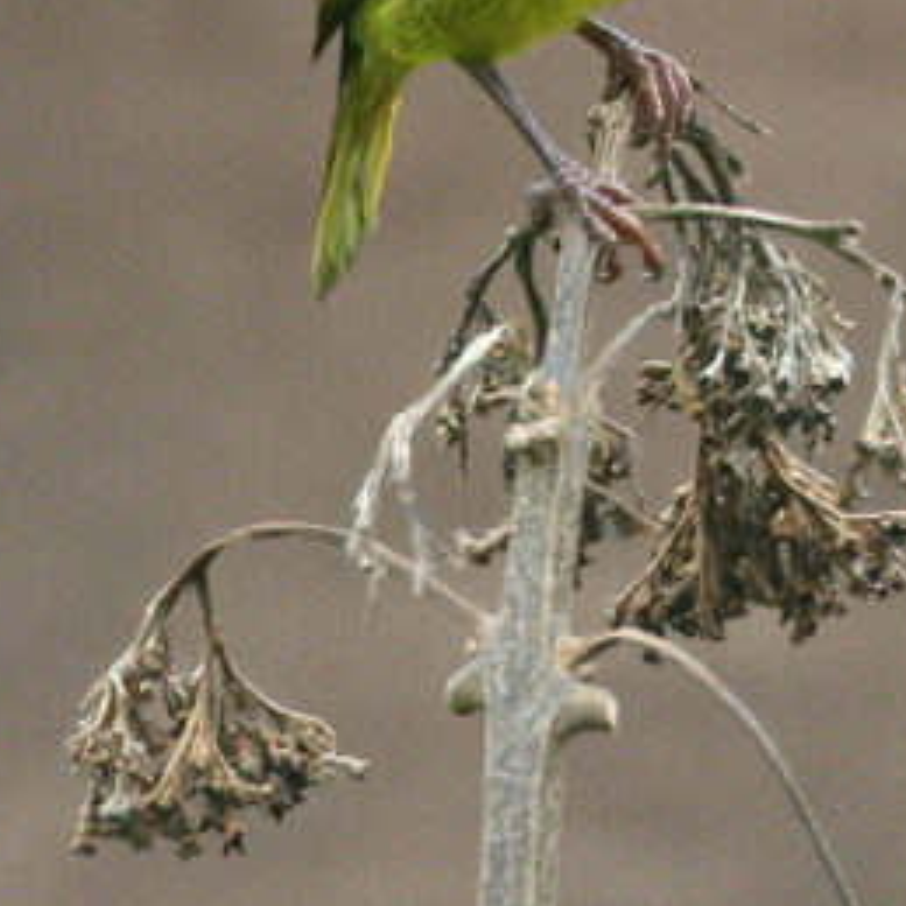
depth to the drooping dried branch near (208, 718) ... 0.519 m
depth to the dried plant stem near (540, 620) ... 0.492 m
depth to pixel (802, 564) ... 0.523 m
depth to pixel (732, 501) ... 0.527 m
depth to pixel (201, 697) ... 0.519 m
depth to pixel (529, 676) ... 0.490 m
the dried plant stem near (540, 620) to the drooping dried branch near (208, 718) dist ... 0.055 m
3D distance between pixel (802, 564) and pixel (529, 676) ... 0.049 m
